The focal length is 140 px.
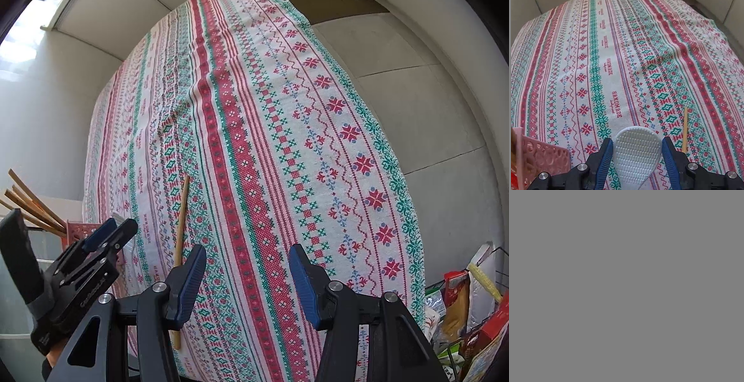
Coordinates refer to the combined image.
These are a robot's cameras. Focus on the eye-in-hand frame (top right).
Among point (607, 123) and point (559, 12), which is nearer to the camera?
point (607, 123)

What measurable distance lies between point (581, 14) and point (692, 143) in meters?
0.406

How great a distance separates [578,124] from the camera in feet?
0.594

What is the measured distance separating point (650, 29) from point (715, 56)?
14.9 centimetres

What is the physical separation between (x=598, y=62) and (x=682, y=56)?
0.490 feet

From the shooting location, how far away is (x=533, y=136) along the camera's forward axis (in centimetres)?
17.5

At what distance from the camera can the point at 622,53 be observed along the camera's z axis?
0.240 m

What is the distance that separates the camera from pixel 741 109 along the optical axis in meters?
0.174

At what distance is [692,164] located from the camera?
71mm

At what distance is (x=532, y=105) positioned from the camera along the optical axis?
0.201 metres

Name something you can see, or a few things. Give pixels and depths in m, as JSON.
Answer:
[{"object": "patterned tablecloth", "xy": [601, 56], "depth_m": 0.241}, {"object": "white rice paddle", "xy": [637, 156], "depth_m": 0.103}, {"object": "pink perforated basket", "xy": [544, 156], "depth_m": 0.100}, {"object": "single wooden chopstick", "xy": [684, 134], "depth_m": 0.163}]

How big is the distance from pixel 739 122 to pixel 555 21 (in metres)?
0.517

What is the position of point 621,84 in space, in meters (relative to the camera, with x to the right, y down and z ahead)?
(-0.009, -0.015, 0.206)

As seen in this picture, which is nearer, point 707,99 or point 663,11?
point 707,99

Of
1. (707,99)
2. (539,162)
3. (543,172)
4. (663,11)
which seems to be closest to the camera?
(543,172)

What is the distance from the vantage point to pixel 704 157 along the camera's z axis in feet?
0.487

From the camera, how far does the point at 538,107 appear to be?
7.82 inches

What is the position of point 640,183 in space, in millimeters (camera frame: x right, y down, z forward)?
(10, 74, 98)
